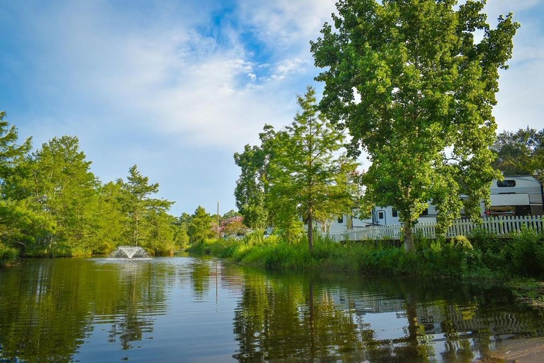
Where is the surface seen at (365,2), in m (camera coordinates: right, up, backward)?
(4.39, 8.37, -16.23)

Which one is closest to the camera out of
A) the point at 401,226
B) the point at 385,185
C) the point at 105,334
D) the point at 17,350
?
the point at 17,350

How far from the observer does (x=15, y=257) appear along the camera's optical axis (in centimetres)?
2561

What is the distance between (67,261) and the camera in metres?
31.8

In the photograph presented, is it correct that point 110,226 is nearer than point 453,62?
No

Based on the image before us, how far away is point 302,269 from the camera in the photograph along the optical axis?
62.7 ft

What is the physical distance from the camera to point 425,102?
1295 cm

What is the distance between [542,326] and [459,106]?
9.19 m

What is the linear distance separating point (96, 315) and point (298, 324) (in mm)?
4306

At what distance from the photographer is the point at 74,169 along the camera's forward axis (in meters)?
46.1

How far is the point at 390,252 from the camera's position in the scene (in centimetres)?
1536

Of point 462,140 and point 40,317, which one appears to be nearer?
point 40,317

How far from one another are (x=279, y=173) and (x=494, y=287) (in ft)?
41.3

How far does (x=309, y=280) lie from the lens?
13.7 m

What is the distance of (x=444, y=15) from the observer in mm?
14820

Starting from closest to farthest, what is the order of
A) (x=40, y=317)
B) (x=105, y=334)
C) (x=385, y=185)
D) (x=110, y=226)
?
(x=105, y=334)
(x=40, y=317)
(x=385, y=185)
(x=110, y=226)

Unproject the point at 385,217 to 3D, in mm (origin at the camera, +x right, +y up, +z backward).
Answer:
(12585, -3984, -38531)

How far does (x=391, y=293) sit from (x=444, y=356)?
19.0 feet

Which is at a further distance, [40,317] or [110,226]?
[110,226]

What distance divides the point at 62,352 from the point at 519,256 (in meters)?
12.1

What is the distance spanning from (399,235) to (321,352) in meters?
14.9

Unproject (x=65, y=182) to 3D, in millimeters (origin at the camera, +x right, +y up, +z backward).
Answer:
(-26845, -71, -45156)

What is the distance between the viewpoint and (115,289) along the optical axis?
11.7 metres
